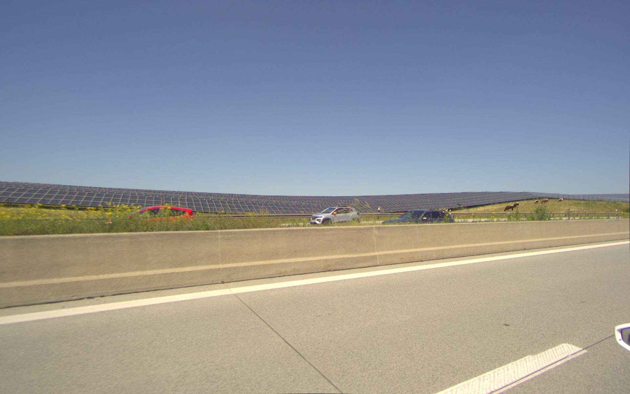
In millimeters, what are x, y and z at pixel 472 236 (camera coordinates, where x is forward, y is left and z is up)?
(9612, -4618, -1061)

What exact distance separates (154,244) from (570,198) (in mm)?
94881

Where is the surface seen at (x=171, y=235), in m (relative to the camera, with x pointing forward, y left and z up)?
(5.43, 2.46, -0.58)

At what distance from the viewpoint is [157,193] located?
57.3m

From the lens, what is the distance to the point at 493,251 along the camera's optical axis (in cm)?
961

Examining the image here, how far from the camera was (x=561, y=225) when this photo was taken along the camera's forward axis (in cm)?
1255

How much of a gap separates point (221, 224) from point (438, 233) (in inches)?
229

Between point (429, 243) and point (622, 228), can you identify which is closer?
point (429, 243)

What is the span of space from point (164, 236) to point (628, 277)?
9.03 meters

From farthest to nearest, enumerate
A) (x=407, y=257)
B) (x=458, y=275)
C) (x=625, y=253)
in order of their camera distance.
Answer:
(x=625, y=253) > (x=407, y=257) > (x=458, y=275)

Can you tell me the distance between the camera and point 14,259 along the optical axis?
4416 mm

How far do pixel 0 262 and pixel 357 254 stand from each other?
5.97 meters

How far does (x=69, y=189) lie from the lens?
4515 cm

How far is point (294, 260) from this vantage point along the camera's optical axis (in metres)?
6.49

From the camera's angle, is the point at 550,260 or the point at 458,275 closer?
the point at 458,275

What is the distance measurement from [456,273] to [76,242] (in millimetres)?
6746

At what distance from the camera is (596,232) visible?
550 inches

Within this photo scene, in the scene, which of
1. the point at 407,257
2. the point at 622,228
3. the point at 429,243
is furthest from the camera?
the point at 622,228

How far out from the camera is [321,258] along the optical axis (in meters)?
6.89

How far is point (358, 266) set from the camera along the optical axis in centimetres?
708

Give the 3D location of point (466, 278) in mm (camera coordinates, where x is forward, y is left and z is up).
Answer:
(6270, -2900, -1474)

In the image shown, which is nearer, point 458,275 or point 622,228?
point 458,275

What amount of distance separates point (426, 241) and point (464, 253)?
4.49ft
